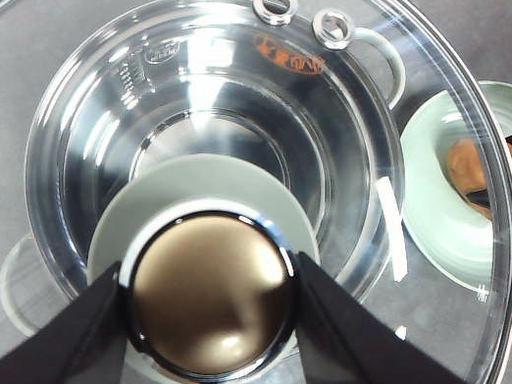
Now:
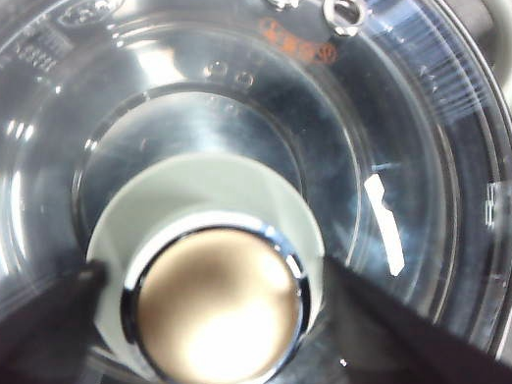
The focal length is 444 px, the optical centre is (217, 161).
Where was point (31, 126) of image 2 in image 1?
[118, 120]
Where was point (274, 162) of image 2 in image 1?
[267, 163]
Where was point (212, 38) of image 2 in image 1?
[229, 74]
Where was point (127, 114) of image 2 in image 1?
[171, 128]
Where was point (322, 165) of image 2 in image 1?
[299, 163]
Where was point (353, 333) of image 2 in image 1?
on the gripper
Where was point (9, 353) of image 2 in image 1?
on the gripper
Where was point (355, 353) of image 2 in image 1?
on the gripper
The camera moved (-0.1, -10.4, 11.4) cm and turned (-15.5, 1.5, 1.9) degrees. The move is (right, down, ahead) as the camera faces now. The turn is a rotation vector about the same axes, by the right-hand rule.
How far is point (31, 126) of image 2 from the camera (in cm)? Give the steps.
Match in image 1: (118, 120)
Lens distortion: small
Corrected for the turn = (118, 120) rotated by (15.5, -1.5, -1.9) degrees = (95, -4)
Disparity in y = -4 - 126 = -130 px
Pixels from centre = -4 - 161 = -165 px
Depth = (focal length * move down - pixels from centre * move ahead) / disparity = (444 * (-10.4) - (-165) * 11.4) / (-130) = (-4617.6 - (-1881)) / (-130) = -2736.6 / (-130) = 21.1 cm
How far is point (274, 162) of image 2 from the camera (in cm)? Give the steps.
Match in image 1: (267, 163)
Lens distortion: small
Corrected for the turn = (267, 163) rotated by (15.5, -1.5, -1.9) degrees = (255, 39)
Disparity in y = 39 - 162 = -123 px
Pixels from centre = 39 - 161 = -122 px
Depth = (focal length * move down - pixels from centre * move ahead) / disparity = (444 * (-10.4) - (-122) * 11.4) / (-123) = (-4617.6 - (-1390.8)) / (-123) = -3226.8 / (-123) = 26.2 cm
